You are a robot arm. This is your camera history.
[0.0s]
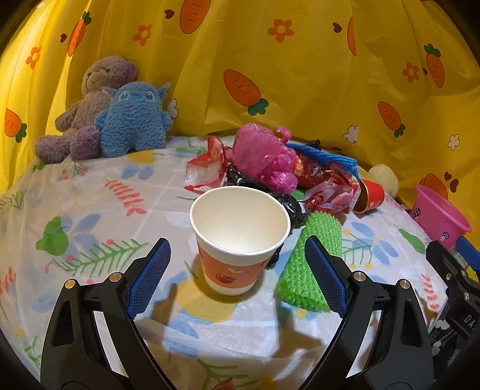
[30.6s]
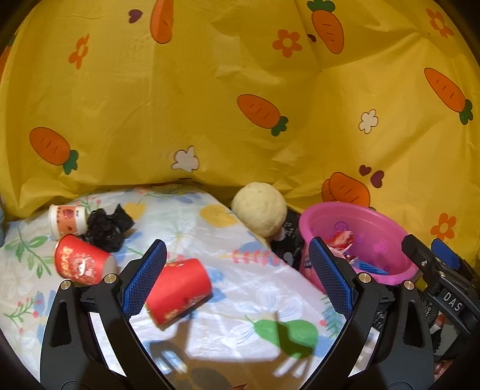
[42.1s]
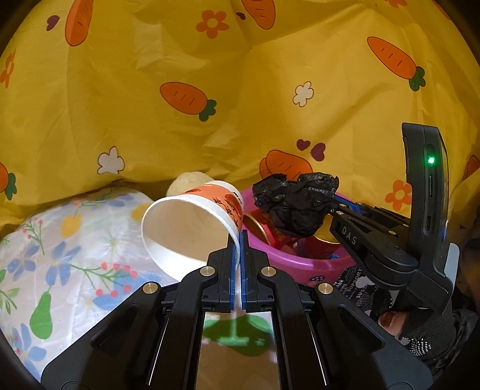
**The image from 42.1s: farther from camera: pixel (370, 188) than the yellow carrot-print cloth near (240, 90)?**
Nope

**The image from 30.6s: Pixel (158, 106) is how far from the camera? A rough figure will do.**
279 mm

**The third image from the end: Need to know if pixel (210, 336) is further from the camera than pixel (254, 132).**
Nope

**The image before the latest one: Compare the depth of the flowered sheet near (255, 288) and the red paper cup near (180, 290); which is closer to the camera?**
The red paper cup

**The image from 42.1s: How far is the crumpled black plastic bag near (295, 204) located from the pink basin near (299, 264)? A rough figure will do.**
65 mm

